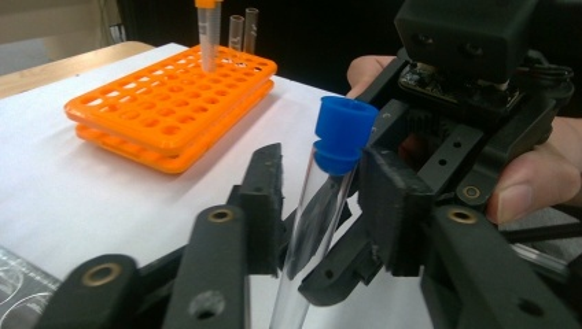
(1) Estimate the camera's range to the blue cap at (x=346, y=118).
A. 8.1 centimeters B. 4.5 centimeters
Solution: A.
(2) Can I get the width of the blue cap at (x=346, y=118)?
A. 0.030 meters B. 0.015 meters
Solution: B.
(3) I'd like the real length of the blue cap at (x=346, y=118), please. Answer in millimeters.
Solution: 23 millimeters
